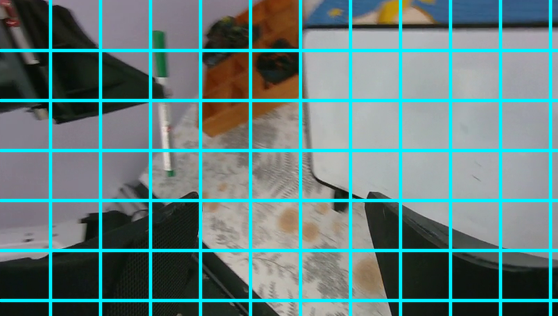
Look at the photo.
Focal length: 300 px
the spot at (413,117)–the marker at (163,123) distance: 24.2cm
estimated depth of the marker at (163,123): 29.5cm
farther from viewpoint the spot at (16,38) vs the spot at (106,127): the spot at (106,127)
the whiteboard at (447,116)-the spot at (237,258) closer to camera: the whiteboard at (447,116)
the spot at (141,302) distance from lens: 8.7cm
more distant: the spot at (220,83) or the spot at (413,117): the spot at (220,83)
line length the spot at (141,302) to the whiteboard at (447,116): 26.6cm
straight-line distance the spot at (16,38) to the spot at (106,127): 53.2cm
